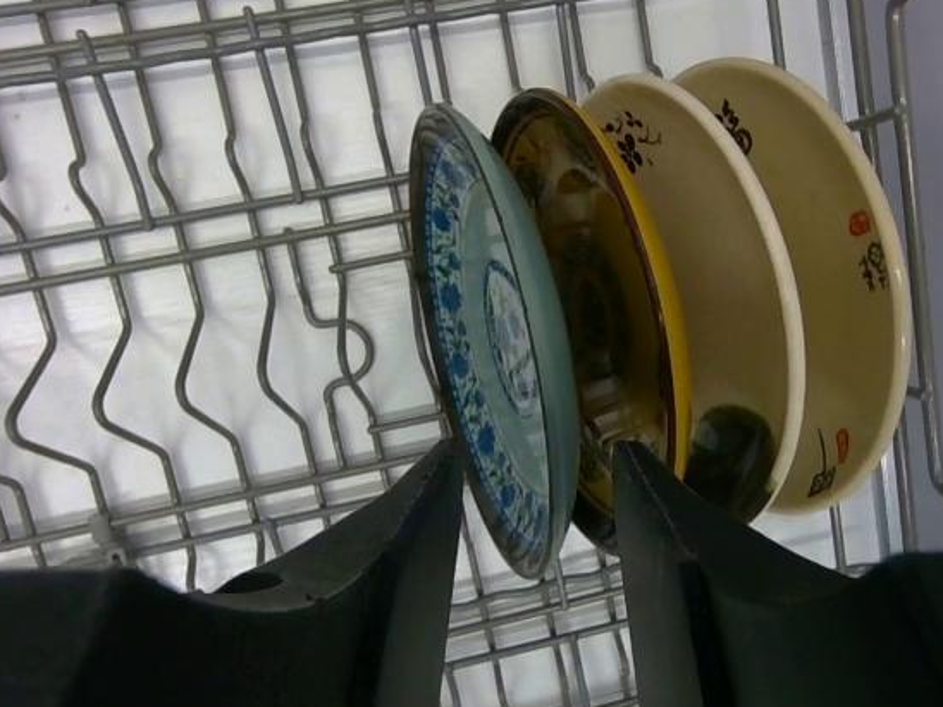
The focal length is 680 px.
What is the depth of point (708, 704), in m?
0.065
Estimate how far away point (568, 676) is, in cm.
31.7
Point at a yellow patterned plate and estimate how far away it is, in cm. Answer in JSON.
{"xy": [613, 276], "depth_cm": 19.9}
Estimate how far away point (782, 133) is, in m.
0.195
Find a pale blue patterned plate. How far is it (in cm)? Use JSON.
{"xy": [506, 396], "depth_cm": 21.0}
